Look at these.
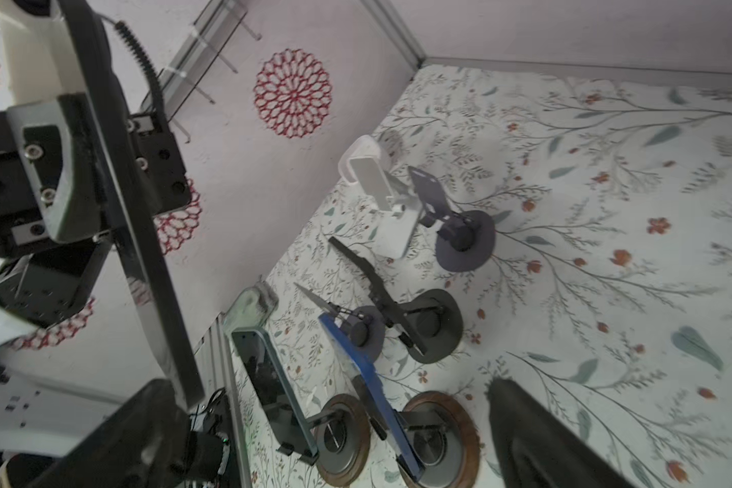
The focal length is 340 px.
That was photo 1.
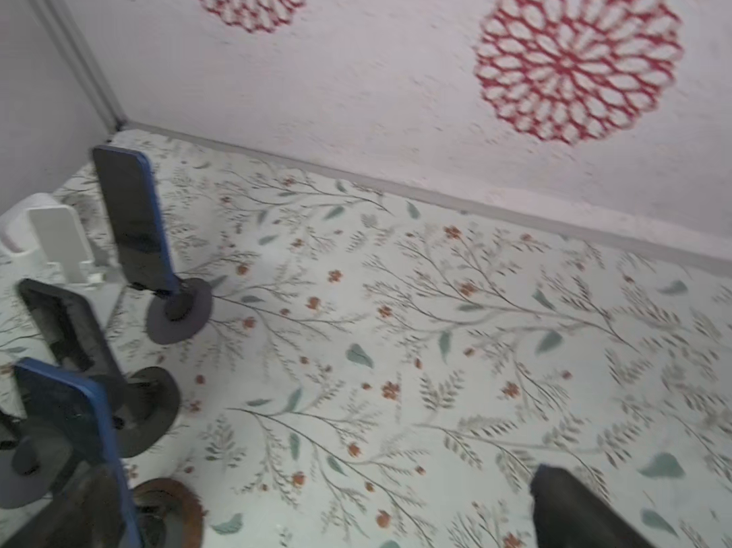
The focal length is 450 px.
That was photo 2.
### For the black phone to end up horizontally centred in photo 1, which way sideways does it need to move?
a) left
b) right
b

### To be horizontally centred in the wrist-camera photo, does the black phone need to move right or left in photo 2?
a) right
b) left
a

